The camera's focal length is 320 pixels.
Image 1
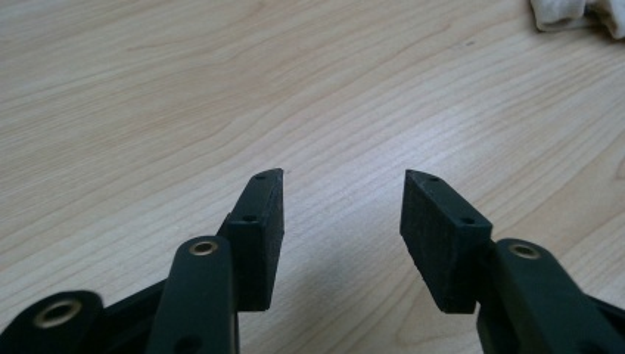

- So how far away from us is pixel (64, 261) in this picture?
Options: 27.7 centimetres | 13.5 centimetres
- 13.5 centimetres
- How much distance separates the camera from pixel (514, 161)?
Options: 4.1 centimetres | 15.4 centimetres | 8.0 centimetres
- 15.4 centimetres
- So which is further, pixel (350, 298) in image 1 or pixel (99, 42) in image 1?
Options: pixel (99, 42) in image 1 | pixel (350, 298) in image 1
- pixel (99, 42) in image 1
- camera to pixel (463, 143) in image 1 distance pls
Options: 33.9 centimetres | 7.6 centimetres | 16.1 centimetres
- 16.1 centimetres
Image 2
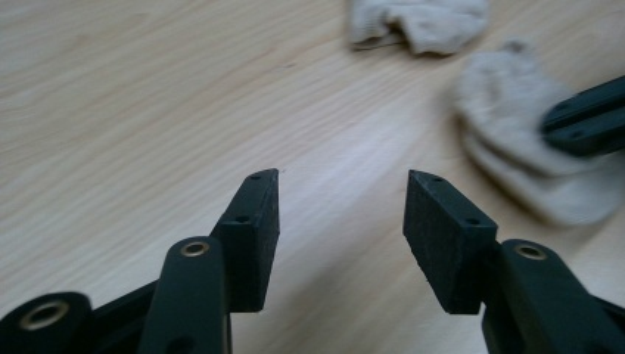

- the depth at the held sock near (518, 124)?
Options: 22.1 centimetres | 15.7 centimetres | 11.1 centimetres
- 15.7 centimetres
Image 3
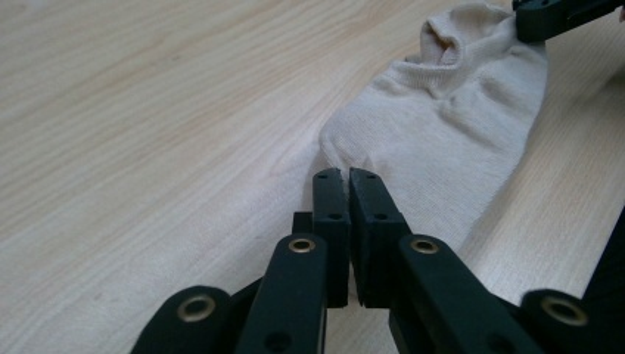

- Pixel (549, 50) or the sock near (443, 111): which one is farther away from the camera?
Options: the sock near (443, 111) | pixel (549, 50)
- pixel (549, 50)
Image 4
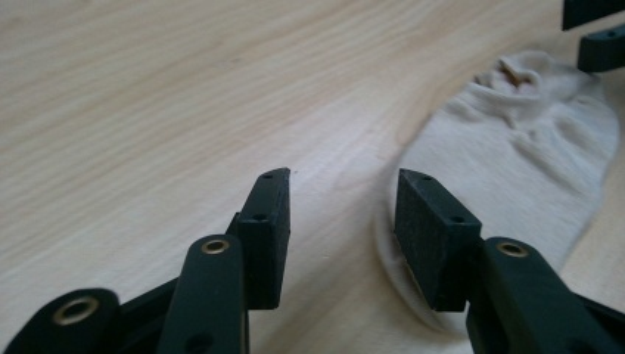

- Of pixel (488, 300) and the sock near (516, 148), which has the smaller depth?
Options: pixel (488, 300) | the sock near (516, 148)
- pixel (488, 300)
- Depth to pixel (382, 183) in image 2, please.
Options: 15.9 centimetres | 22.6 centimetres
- 15.9 centimetres
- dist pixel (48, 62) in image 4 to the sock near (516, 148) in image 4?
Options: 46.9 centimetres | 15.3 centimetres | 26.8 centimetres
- 26.8 centimetres
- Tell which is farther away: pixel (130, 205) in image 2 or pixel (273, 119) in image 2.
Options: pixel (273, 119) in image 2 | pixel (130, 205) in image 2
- pixel (273, 119) in image 2
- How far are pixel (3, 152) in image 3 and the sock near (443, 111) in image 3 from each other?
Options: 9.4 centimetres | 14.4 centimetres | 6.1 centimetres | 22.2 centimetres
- 22.2 centimetres
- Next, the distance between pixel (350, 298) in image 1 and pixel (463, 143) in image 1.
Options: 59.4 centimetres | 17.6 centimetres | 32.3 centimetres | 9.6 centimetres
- 9.6 centimetres
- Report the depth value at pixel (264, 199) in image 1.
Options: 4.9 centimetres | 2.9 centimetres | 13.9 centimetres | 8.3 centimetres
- 8.3 centimetres
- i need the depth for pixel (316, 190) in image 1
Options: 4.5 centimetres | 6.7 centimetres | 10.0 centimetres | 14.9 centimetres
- 14.9 centimetres
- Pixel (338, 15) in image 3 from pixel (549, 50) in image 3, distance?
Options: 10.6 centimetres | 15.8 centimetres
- 15.8 centimetres
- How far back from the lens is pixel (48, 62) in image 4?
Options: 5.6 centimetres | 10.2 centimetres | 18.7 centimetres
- 18.7 centimetres
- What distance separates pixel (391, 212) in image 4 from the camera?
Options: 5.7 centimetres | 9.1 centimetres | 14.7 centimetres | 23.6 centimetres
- 14.7 centimetres
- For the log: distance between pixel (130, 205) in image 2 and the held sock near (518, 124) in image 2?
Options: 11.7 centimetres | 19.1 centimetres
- 19.1 centimetres
